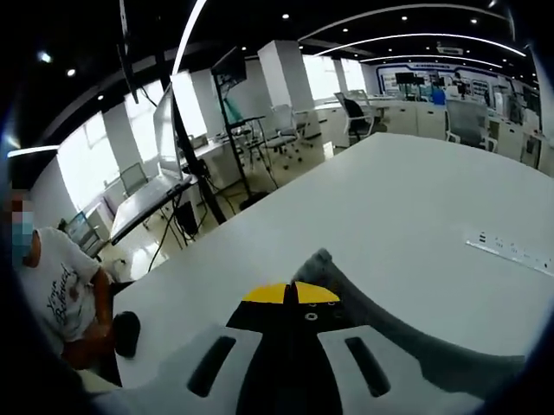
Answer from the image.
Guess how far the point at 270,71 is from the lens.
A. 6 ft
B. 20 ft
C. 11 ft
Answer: C.
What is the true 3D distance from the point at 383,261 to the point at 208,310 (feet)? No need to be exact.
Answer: 1 ft
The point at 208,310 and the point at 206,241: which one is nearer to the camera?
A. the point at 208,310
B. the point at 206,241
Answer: A.
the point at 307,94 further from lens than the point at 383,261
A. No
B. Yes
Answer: B.
